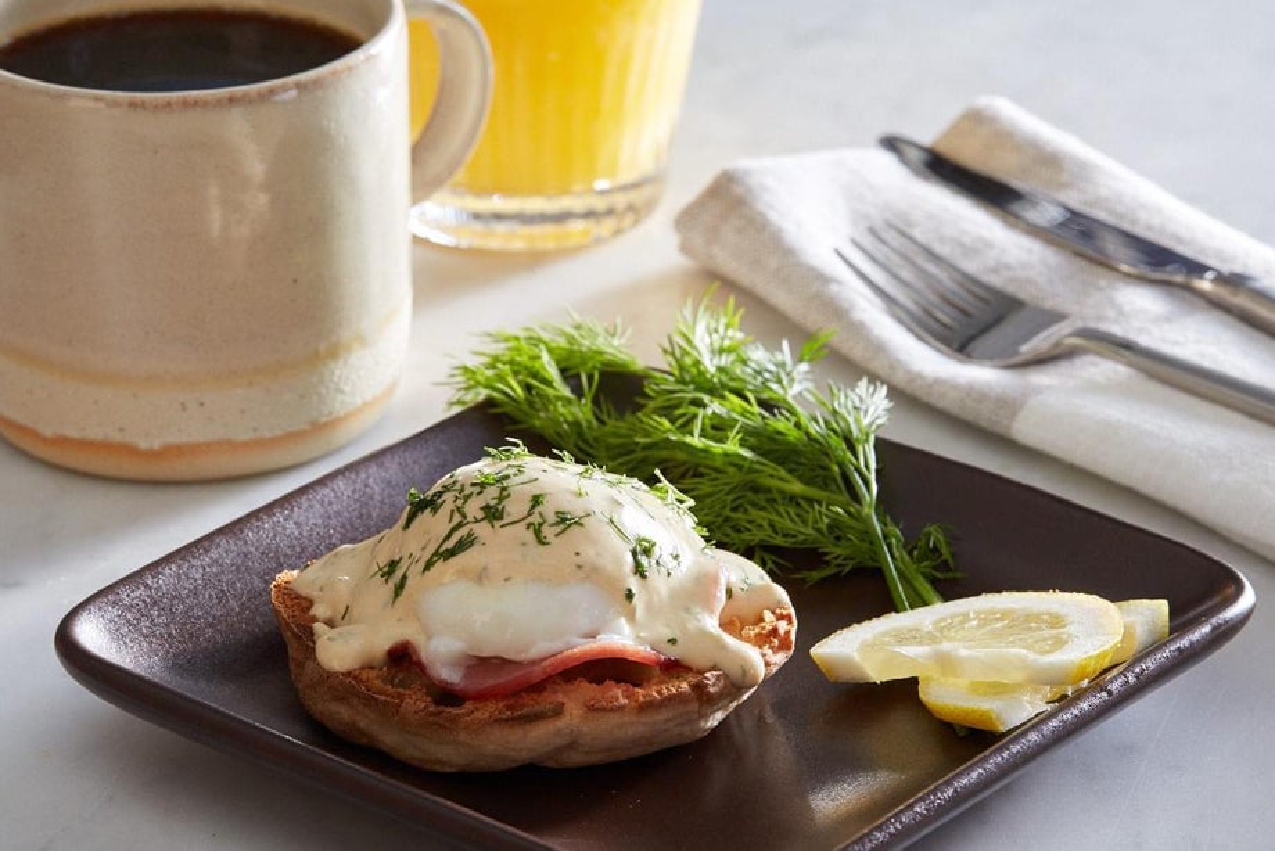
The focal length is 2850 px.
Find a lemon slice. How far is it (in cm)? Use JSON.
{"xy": [980, 639], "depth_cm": 50.2}
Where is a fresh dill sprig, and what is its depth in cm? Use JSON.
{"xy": [721, 437], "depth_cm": 57.9}
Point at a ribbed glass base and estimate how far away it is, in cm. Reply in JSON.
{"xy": [534, 216], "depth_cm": 68.9}
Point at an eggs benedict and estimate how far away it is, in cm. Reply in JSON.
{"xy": [530, 621], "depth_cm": 47.8}
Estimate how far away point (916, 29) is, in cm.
88.1
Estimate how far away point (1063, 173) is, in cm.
72.2
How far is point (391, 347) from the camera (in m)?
0.592
